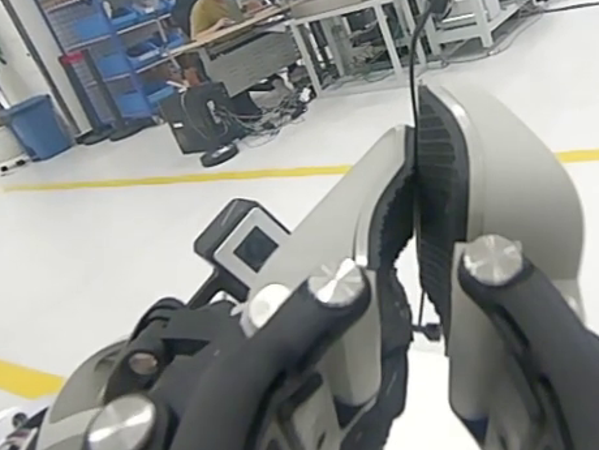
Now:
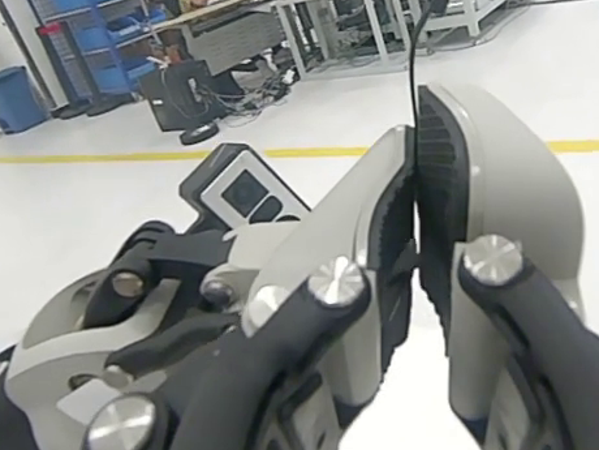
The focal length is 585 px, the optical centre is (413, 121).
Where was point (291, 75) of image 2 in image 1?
[307, 92]
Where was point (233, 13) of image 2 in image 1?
[249, 35]
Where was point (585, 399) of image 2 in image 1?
on the gripper
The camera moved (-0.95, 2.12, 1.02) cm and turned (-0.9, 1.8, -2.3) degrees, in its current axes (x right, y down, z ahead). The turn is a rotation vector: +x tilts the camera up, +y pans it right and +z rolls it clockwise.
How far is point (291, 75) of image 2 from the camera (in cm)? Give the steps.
Match in image 1: (307, 92)
Lens distortion: small
Without the rotation = (307, 92) rotated by (0.9, -1.8, 2.3) degrees = (289, 78)
Shift in y = 78 − 75 = 3 px, too small to triangulate
Depth ≈ 424.6 cm
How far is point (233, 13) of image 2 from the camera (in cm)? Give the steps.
Match in image 1: (249, 35)
Lens distortion: small
Without the rotation = (249, 35) rotated by (0.9, -1.8, 2.3) degrees = (232, 18)
Shift in y = 18 − 13 = 5 px, too small to triangulate
Depth ≈ 418.7 cm
